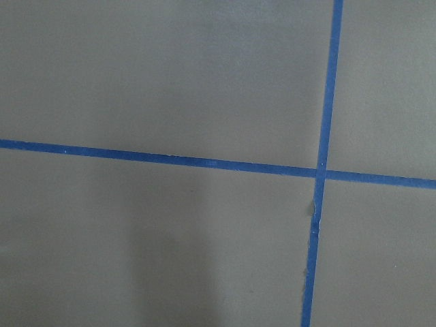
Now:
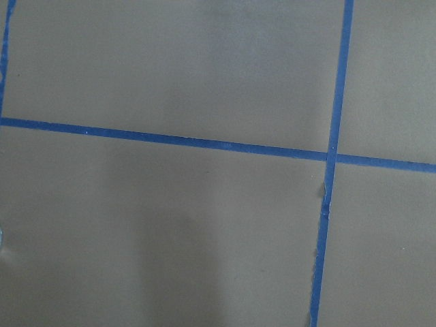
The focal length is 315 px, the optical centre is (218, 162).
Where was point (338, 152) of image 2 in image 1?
[327, 168]
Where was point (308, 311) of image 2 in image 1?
out of view
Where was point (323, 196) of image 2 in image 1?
[313, 214]
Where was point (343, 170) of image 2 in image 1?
[332, 187]
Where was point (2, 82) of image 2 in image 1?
out of view
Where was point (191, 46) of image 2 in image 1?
[173, 59]
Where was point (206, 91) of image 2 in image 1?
[190, 107]
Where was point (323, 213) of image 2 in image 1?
[312, 231]
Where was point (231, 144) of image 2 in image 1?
[216, 162]
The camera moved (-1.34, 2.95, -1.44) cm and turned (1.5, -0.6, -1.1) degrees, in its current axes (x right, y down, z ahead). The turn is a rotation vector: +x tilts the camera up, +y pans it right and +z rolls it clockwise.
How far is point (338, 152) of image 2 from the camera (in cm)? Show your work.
In image 1: (327, 168)
Lens distortion: small
Corrected for the turn = (327, 168) rotated by (-1.5, 0.6, 1.1) degrees = (331, 178)
Shift in y = 178 - 152 = 26 px
Pixels from centre = 178 - 162 = 16 px
Depth = (focal length * move down - pixels from centre * move ahead) / shift = (315 * 2.95 - 16 * (-1.44)) / 26 = (929.25 - (-23.04)) / 26 = 952.29 / 26 = 36.6 cm
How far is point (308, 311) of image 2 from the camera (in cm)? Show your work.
In image 1: out of view, so can't triangulate
Depth by eye: about 36.3 cm
